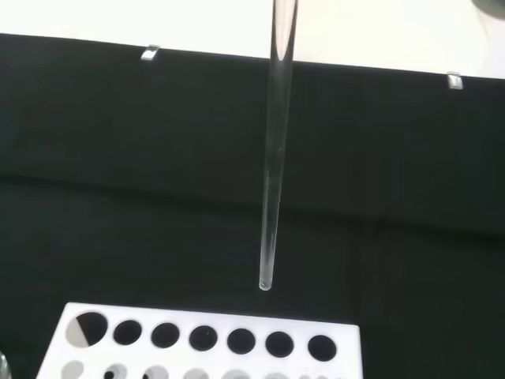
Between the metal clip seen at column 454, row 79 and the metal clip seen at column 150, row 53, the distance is 508 millimetres.
